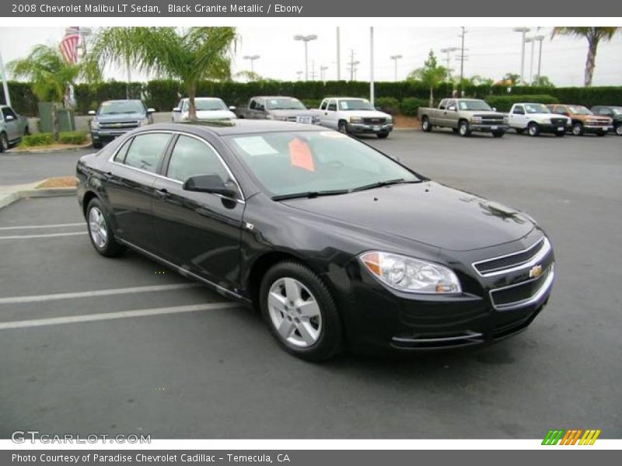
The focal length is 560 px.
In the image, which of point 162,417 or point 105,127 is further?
point 105,127

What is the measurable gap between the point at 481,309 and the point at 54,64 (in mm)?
23329

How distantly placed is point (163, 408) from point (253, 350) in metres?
0.88

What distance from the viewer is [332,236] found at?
358 centimetres

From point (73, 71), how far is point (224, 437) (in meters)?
22.2

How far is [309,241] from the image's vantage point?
12.0ft

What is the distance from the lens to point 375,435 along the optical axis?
3.03m

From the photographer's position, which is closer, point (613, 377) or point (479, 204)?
point (613, 377)

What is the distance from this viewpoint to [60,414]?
10.6ft

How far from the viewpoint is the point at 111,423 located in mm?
3146

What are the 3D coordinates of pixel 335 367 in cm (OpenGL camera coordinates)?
(16, -90, -374)

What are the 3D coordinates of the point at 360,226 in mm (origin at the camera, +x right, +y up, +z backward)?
(319, 43, -3629)

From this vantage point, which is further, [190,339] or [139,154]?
[139,154]

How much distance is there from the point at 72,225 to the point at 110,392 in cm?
526

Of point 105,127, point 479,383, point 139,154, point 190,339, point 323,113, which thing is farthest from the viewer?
point 323,113

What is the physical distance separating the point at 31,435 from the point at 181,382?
882 mm

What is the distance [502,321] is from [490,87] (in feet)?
132

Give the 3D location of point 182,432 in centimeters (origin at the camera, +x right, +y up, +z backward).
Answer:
(-70, -109, -306)

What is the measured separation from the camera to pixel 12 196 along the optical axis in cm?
1002

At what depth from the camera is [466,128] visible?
27.1 m

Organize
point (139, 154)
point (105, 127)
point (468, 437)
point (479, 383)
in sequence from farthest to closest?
point (105, 127), point (139, 154), point (479, 383), point (468, 437)

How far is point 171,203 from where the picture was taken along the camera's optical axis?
4.87 m

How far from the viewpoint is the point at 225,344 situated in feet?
13.6
